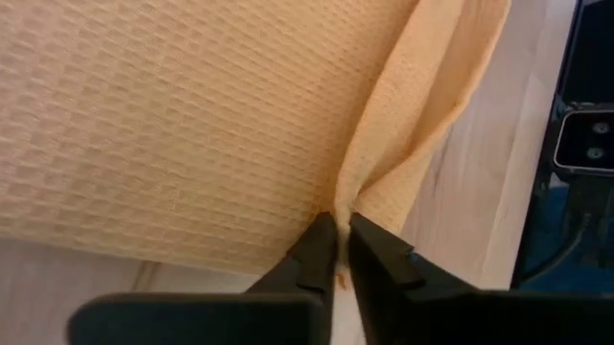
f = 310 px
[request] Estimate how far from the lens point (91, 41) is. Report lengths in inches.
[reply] 2.9 in
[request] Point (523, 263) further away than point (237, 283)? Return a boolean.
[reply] True
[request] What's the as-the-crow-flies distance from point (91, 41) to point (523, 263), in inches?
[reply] 10.8 in
